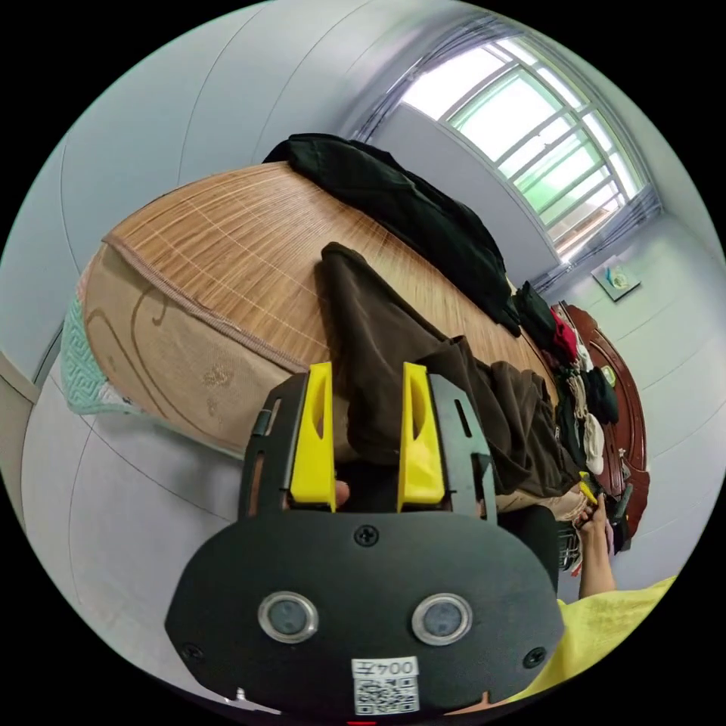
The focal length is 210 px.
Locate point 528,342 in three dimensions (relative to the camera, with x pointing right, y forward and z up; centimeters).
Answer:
(93.4, 101.0, 15.4)

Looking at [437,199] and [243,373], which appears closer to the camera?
[243,373]

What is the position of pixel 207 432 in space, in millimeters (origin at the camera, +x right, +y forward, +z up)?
(-214, 236, -84)

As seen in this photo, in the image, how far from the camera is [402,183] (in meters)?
0.470

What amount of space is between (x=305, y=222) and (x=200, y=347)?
31.2 cm

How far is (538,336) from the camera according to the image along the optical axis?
111.3 cm

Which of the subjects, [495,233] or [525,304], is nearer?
[525,304]

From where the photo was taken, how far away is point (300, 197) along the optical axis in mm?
370

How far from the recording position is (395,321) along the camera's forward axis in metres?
0.336

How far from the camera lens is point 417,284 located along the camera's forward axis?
489mm

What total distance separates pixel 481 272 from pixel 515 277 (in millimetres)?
2407

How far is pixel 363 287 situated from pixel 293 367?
172mm

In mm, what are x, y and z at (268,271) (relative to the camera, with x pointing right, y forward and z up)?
(-133, 256, 135)

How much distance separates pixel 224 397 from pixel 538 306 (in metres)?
1.589

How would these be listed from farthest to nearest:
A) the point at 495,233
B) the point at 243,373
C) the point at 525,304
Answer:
the point at 495,233
the point at 525,304
the point at 243,373

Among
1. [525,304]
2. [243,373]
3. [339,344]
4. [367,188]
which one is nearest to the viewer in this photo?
[243,373]

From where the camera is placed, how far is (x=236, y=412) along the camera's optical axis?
0.734 ft

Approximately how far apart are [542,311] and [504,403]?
1169 millimetres

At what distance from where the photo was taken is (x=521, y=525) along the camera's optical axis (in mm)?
439

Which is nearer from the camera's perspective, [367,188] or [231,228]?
[231,228]

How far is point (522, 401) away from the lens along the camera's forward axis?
46.8 cm

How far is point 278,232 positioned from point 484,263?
69.7cm

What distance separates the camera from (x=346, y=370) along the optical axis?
259mm
